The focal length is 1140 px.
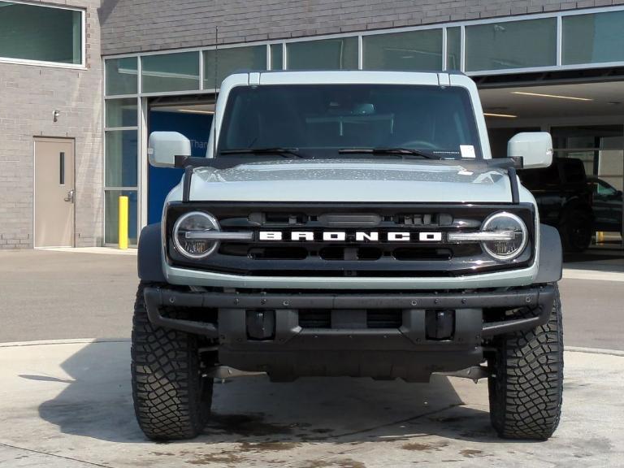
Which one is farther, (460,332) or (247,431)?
(247,431)

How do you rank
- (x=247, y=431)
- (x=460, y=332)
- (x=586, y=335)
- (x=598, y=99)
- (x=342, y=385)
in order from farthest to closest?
(x=598, y=99)
(x=586, y=335)
(x=342, y=385)
(x=247, y=431)
(x=460, y=332)

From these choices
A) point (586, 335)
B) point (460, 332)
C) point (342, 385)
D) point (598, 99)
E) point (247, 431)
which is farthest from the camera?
point (598, 99)

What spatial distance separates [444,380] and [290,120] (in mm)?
2169

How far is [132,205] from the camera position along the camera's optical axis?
24.7 meters

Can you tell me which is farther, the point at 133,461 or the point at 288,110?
the point at 288,110

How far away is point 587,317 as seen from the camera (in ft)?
37.7

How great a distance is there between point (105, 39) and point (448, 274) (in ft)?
69.0

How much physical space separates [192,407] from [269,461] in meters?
0.52

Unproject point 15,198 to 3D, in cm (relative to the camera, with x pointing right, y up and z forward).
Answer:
(-610, 73, 2374)

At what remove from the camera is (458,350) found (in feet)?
16.8

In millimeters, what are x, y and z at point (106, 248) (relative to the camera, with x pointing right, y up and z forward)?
(-4429, -307, 24807)

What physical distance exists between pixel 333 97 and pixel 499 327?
2135 mm

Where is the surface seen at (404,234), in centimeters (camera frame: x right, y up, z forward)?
(41, 0, 511)

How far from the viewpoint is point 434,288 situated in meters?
5.06

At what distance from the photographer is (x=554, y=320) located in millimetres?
5521

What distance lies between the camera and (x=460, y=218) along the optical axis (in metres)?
5.16

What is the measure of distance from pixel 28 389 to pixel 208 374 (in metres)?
2.09

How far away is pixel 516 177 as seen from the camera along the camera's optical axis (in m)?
5.43

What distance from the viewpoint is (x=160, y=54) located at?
78.6ft

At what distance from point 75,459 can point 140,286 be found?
0.90 metres

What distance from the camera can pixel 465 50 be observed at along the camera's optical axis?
63.2 ft
